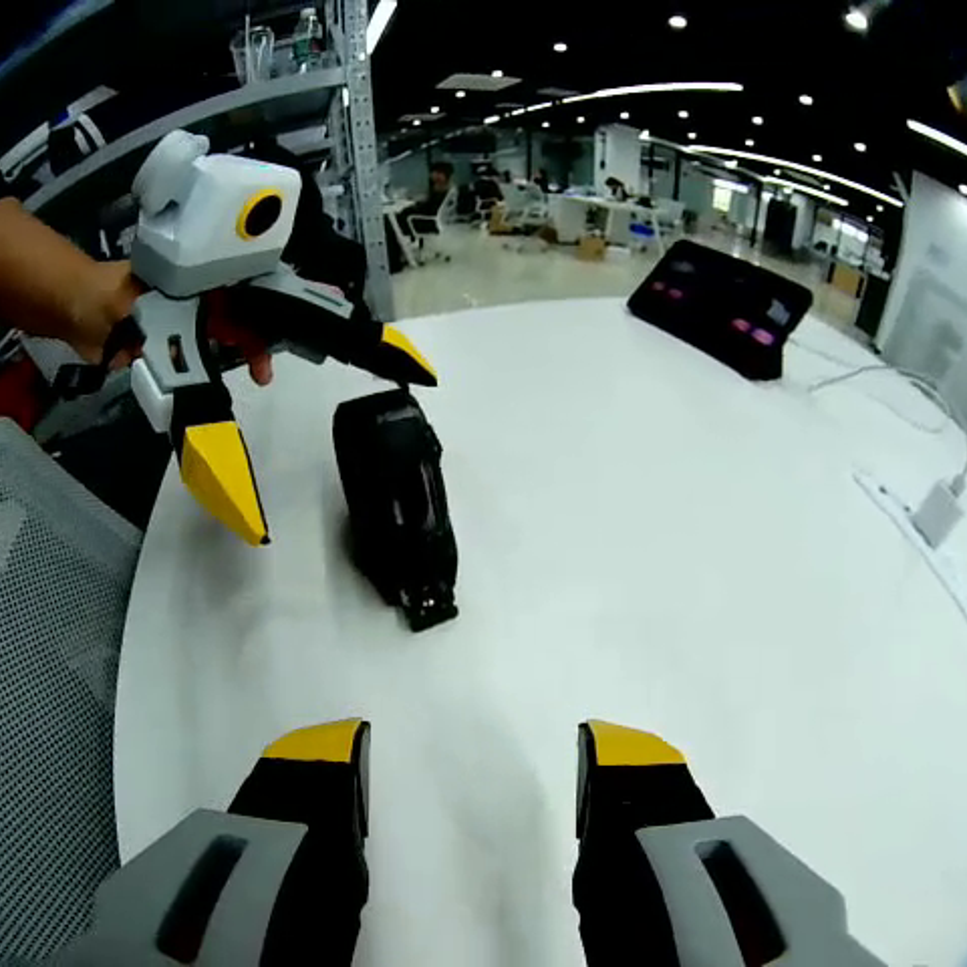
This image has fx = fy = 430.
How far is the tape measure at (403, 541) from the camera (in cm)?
20.6
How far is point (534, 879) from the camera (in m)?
0.12
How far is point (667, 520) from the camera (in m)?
0.24
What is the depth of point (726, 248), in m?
3.42
